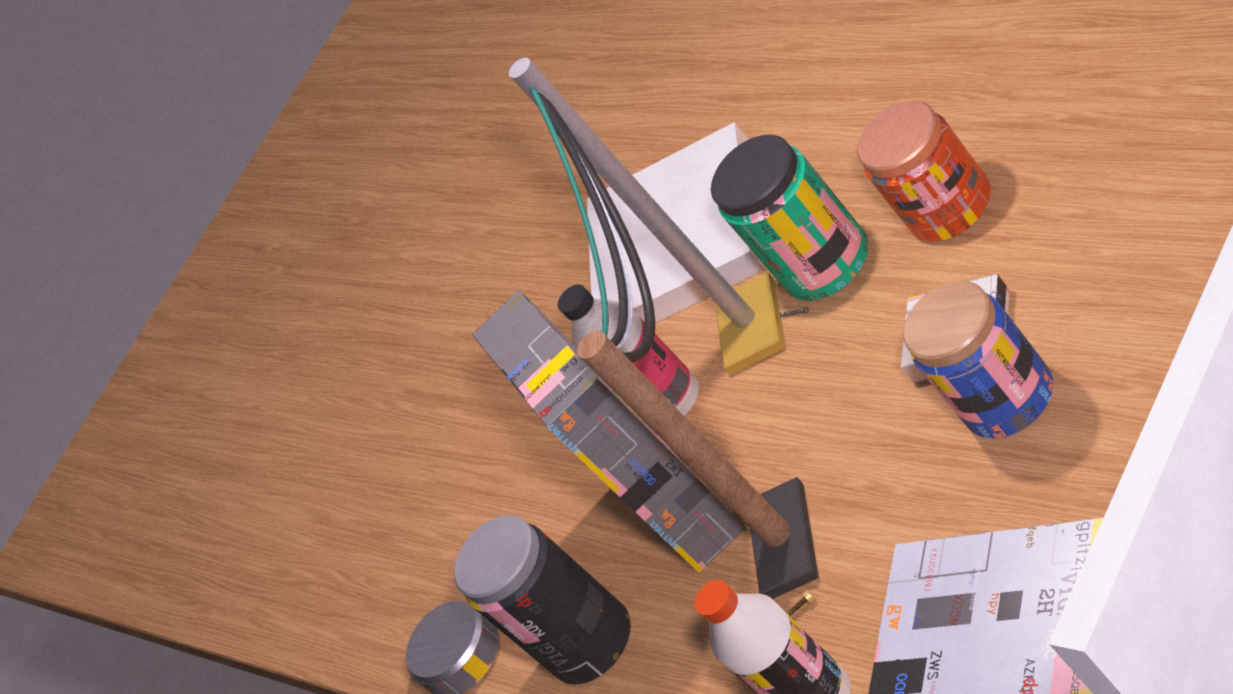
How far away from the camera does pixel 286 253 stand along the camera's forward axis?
8.623ft

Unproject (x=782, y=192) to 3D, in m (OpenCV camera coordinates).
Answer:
(0.144, -0.134, 1.974)

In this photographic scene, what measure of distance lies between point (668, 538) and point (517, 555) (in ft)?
0.451

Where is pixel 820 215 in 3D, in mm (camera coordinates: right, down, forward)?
(179, -116, 2003)

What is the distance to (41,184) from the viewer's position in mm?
4764

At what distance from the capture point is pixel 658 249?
2192mm

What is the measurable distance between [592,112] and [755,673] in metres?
0.888

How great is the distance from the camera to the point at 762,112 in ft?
7.464

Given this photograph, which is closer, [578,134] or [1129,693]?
[1129,693]

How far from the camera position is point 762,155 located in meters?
2.000

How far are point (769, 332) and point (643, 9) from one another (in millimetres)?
582

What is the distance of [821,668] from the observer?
175.1 centimetres

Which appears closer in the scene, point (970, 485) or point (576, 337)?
point (970, 485)

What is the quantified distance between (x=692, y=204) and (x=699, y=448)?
17.73 inches

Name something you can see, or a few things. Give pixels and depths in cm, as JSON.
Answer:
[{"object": "bolt", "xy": [801, 602], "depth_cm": 185.4}]

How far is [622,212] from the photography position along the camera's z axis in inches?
88.91

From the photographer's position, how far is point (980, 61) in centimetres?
213.2
